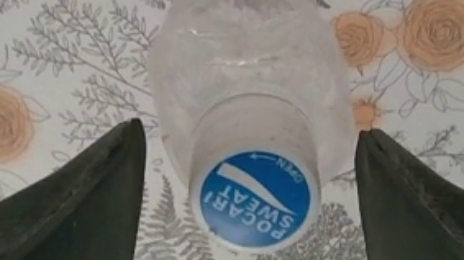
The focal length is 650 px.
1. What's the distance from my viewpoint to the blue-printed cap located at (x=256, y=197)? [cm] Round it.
Around 14 centimetres
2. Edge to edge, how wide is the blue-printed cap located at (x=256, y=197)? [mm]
Around 25 millimetres
